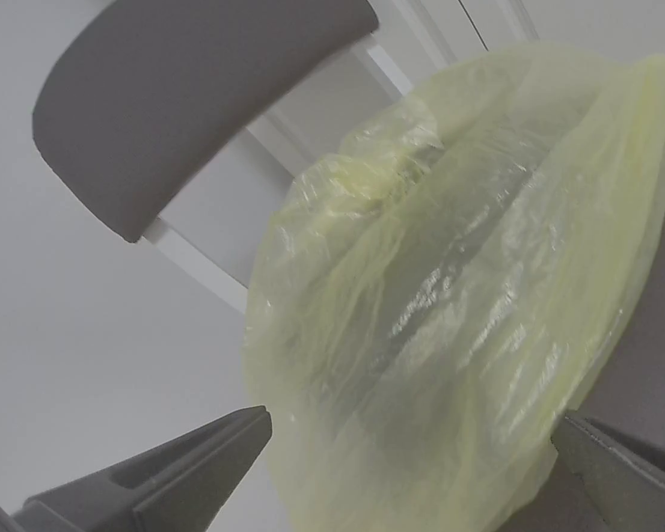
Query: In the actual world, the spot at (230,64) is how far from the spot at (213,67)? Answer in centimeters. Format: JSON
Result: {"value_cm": 1.7}
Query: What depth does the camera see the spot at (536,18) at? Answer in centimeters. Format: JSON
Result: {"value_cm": 29.2}
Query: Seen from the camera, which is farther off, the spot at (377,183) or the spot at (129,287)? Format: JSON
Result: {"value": "spot at (129,287)"}
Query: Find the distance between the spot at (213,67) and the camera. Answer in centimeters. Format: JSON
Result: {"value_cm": 27.5}
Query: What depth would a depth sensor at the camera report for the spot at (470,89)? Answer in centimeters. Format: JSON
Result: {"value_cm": 24.1}
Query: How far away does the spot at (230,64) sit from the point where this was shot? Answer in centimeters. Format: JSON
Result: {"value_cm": 28.0}
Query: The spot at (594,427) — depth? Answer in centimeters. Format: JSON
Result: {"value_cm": 5.6}
